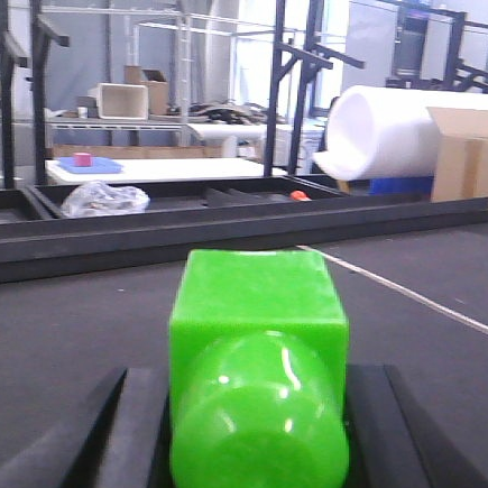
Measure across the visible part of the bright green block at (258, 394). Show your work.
Physical size ≈ 3.2 cm
Endpoints: (171, 394), (343, 394)
Size in the image = 343 - 171 = 172 px
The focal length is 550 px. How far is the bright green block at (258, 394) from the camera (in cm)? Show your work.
Depth = focal length × physical size / size in the image = 550 × 3.2 / 172 = 10.2 cm
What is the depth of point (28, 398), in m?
0.653
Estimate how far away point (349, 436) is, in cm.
10.1
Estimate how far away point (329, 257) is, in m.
1.223
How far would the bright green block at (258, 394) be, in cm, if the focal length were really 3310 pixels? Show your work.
Depth = focal length × physical size / size in the image = 3310 × 3.2 / 172 = 61.6 cm
